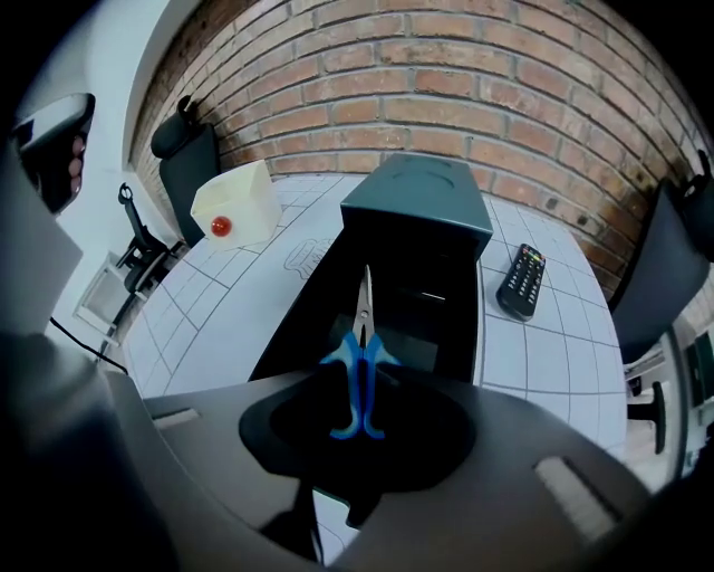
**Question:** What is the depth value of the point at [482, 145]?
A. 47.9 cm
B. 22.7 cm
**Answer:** B

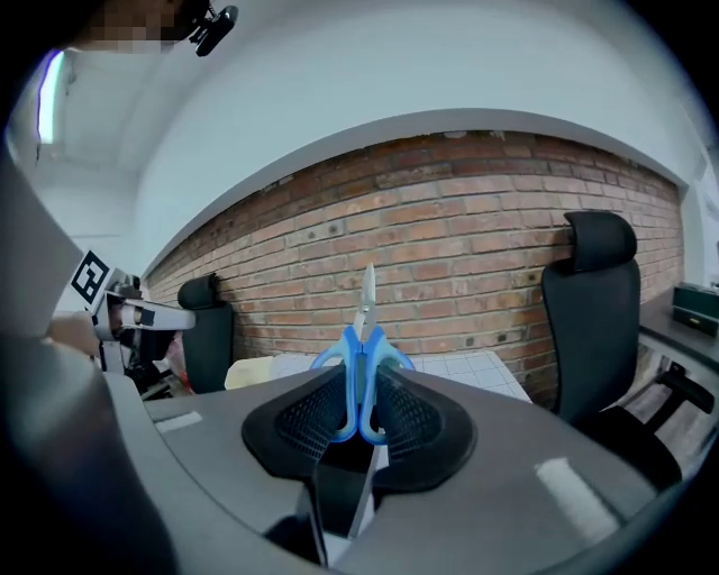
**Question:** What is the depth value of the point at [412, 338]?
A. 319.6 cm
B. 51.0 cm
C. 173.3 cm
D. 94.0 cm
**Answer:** B

